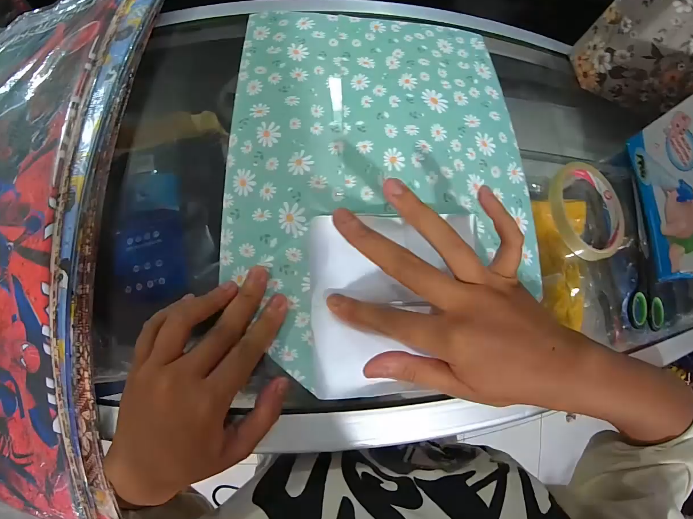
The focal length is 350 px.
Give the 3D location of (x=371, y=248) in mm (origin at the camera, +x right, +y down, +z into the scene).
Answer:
(13, -6, 184)

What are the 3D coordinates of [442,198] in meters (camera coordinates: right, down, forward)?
(0.068, -0.044, 0.241)

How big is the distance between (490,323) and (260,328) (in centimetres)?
12.8

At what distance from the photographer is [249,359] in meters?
0.189

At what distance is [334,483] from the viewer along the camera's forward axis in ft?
0.682

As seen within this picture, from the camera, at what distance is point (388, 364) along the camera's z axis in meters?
0.177

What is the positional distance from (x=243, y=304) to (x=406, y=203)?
0.109m

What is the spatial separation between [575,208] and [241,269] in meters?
0.466

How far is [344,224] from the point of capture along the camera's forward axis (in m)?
0.189

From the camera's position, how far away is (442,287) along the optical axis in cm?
17.5

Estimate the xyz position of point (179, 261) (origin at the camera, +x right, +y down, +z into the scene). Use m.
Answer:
(-0.172, 0.002, 0.334)

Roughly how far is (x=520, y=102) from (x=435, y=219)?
32.53 inches

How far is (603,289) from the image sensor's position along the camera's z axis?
42.2 centimetres

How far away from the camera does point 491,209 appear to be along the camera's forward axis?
0.602ft

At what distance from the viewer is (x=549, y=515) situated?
171 millimetres

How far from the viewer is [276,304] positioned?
0.688ft

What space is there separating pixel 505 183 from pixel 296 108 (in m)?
0.167
